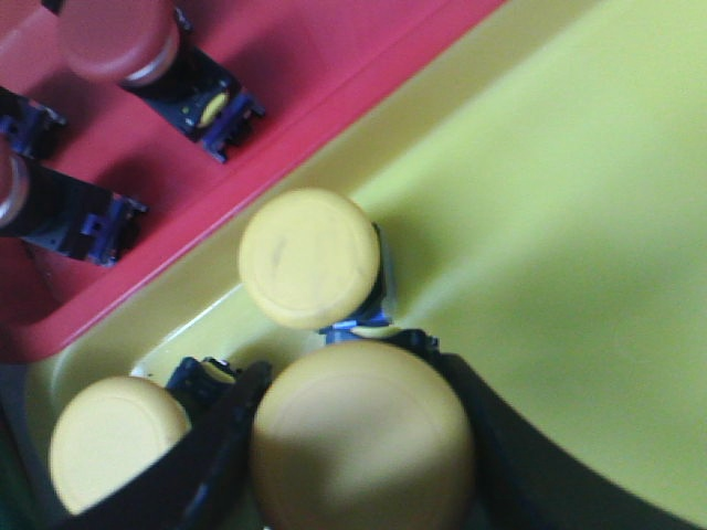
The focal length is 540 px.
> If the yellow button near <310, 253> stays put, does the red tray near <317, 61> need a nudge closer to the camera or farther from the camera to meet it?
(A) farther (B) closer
B
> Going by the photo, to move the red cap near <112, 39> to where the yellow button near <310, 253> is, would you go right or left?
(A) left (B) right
B
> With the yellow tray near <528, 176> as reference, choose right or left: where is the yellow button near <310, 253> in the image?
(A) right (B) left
B
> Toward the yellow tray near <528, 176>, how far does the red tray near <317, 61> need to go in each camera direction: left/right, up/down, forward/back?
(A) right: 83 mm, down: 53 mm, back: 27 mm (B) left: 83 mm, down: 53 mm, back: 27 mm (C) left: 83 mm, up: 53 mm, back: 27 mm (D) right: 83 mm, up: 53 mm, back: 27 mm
A
